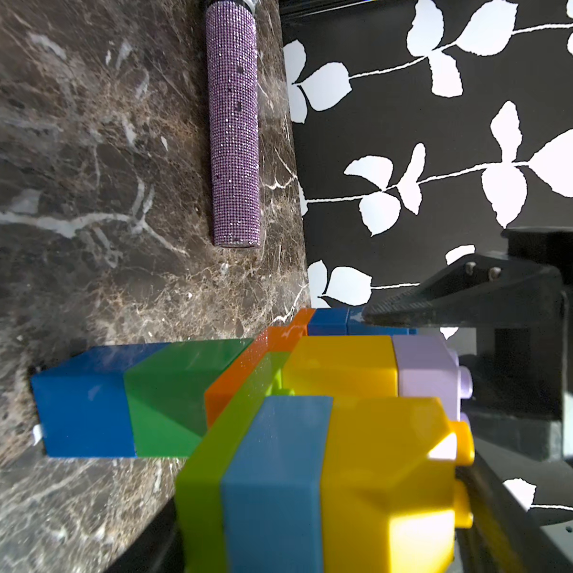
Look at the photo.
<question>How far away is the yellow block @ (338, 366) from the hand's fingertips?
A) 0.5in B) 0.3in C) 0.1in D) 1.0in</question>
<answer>D</answer>
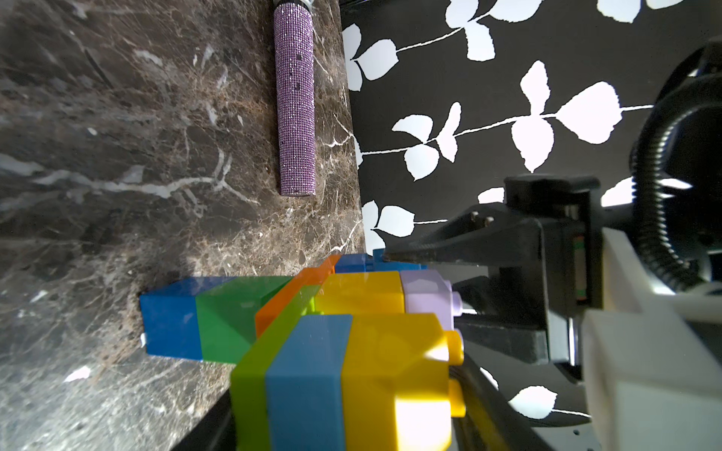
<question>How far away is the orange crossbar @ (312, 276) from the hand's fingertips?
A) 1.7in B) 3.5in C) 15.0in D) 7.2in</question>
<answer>A</answer>
